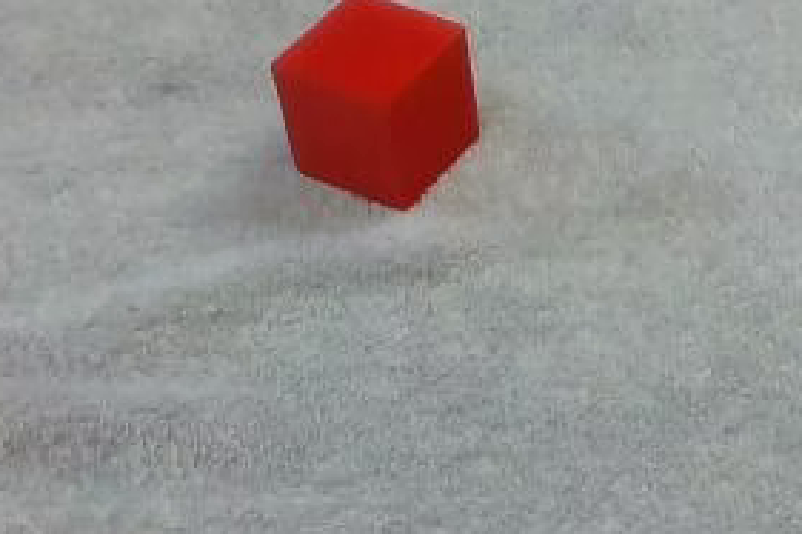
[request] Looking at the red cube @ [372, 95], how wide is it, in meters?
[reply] 0.061 meters
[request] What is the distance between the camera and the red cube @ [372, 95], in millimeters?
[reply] 465 millimeters
